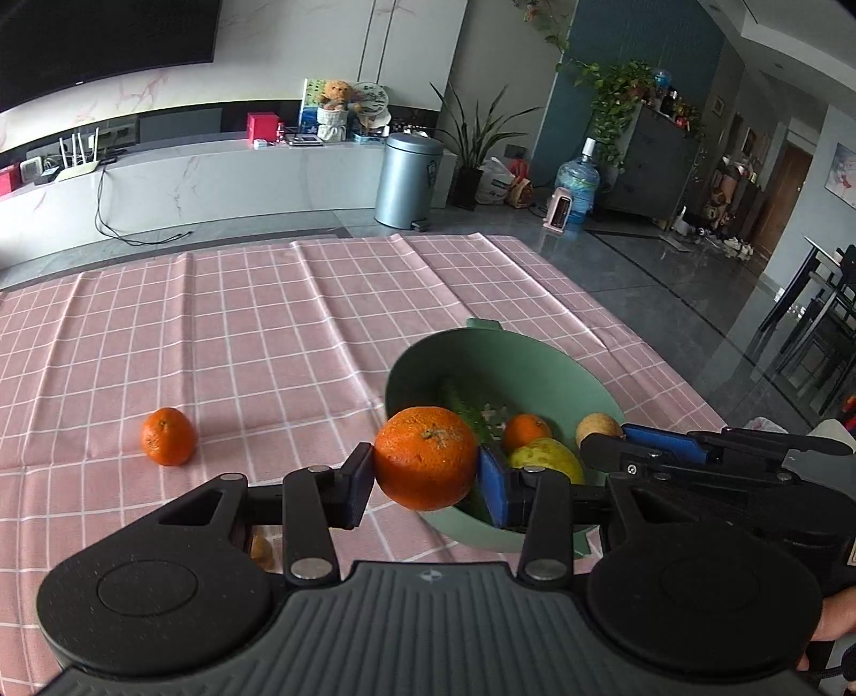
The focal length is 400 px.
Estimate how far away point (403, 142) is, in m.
1.469
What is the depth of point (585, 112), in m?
2.242
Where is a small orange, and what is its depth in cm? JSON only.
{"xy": [169, 437], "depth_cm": 24.7}
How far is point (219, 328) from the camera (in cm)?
39.6
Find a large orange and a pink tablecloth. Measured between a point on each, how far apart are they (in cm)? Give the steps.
Large orange: pixel (426, 456), depth: about 13.5 cm
Pink tablecloth: pixel (241, 332), depth: about 39.9 cm
Gap in the image plane: about 21.2 cm
Depth gap = 39.9 - 13.5 = 26.4 cm
Straight-line distance = sqrt(gap in the image plane^2 + depth gap^2) = sqrt(21.2^2 + 26.4^2) = 33.9 cm
